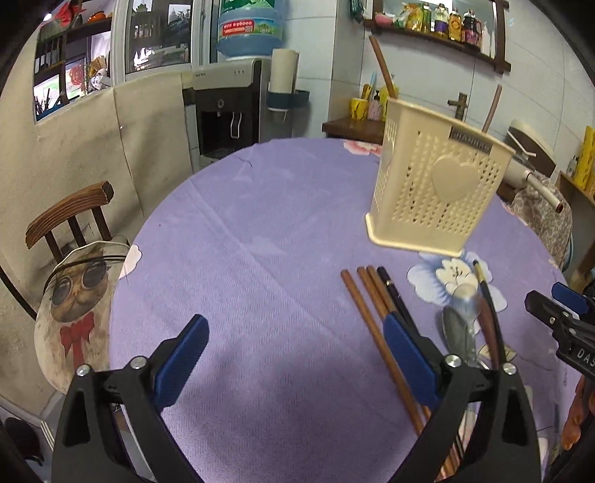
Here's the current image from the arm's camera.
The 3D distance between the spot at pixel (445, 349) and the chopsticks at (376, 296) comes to 8 cm.
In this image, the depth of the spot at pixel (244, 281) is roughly 20 cm.
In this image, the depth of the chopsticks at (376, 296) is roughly 19 cm.
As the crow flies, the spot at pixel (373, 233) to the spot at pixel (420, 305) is 10 cm.
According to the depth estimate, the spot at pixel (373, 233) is 25 cm from the camera.
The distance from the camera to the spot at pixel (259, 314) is 18 cm.
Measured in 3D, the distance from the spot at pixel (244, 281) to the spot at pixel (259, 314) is 4 cm.
